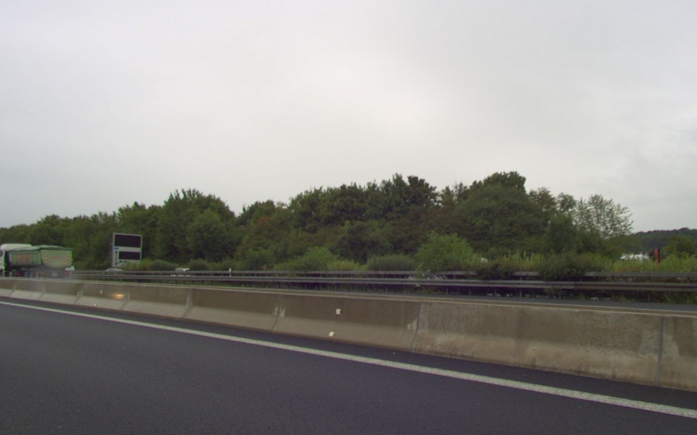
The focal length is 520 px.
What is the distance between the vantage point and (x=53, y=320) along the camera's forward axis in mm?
13996

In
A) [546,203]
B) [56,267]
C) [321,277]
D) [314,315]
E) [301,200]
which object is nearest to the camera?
[314,315]

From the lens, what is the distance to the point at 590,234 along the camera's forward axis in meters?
53.7

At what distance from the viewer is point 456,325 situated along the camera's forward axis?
25.6 ft

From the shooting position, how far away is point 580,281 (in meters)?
21.7

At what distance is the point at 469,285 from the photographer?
2497cm

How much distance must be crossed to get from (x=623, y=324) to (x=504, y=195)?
5107 centimetres

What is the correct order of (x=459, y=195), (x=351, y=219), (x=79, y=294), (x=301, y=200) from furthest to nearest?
(x=301, y=200)
(x=351, y=219)
(x=459, y=195)
(x=79, y=294)

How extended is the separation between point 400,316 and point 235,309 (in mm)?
4618

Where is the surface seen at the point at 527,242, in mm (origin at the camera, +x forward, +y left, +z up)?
(50781, -17751, -2370)

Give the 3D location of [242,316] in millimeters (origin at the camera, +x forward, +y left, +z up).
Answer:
(11304, 2295, -2104)

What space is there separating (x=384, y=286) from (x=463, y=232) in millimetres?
25292

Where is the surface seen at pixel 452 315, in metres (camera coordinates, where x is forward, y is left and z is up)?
(7.83, -1.60, -1.46)

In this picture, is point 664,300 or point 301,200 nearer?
point 664,300

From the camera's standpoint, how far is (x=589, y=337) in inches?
252

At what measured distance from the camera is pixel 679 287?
61.9 ft

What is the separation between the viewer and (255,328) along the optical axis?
35.5ft

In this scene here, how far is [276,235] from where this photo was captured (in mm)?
74266

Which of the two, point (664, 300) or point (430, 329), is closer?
point (430, 329)

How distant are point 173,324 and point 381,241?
45.7m

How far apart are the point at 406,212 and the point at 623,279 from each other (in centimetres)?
4241

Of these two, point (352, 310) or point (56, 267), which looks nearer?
point (352, 310)

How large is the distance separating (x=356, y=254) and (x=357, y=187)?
52.4 feet
